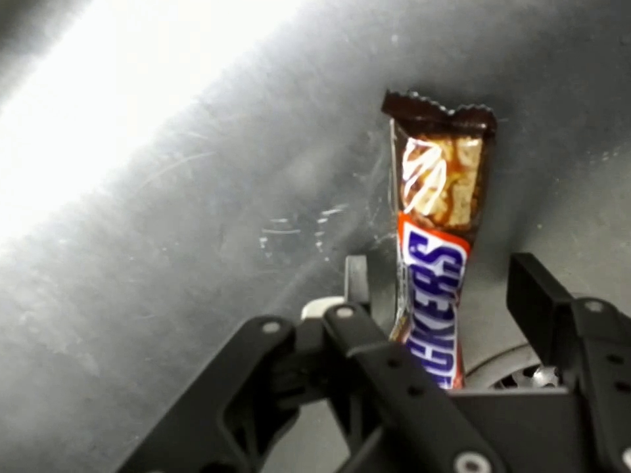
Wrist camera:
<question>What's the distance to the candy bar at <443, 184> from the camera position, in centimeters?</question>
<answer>13.6 centimeters</answer>
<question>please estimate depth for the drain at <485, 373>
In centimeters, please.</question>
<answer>19.0 centimeters</answer>
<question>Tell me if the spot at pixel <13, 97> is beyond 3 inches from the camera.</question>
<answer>Yes</answer>
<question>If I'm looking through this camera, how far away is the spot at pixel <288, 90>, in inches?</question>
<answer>6.1 inches</answer>
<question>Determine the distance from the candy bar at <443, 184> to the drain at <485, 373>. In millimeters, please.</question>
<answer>95 millimeters</answer>
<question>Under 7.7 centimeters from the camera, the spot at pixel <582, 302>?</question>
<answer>No</answer>
